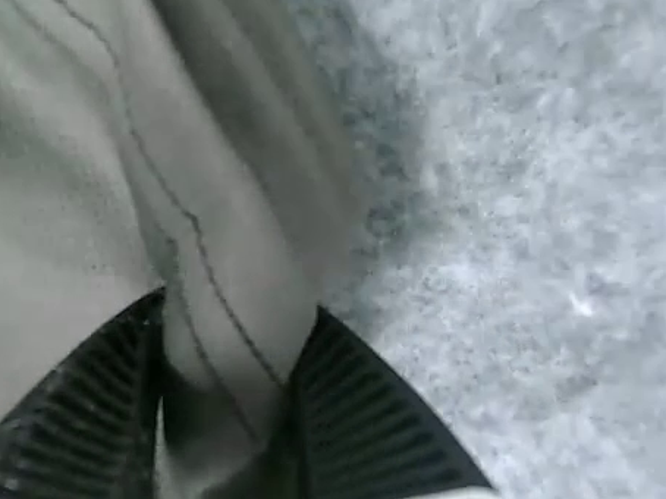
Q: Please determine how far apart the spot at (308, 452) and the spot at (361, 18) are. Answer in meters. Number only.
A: 0.064
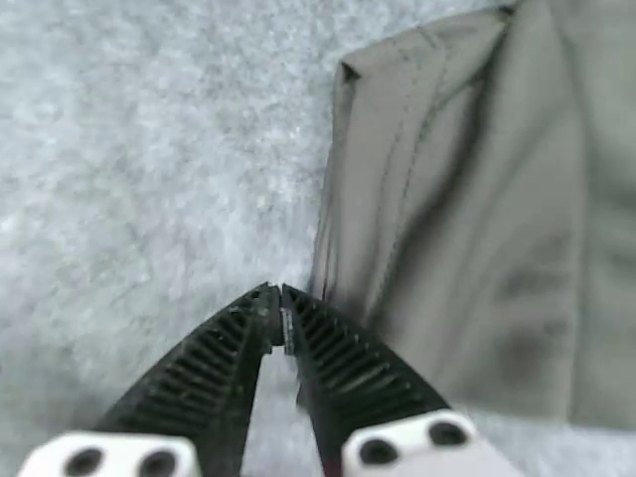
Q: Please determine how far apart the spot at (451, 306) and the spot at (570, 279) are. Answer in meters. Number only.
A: 0.036
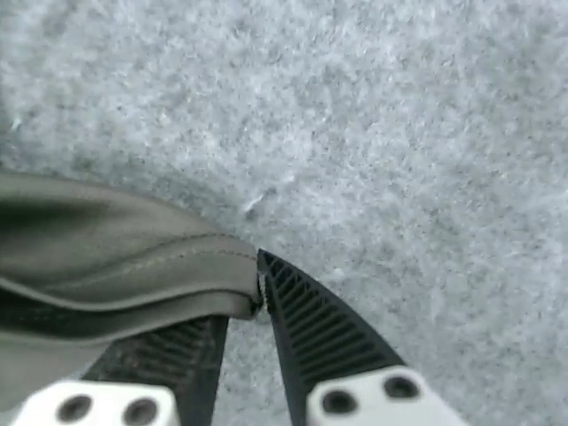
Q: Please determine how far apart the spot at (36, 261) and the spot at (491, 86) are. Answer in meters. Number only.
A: 0.144
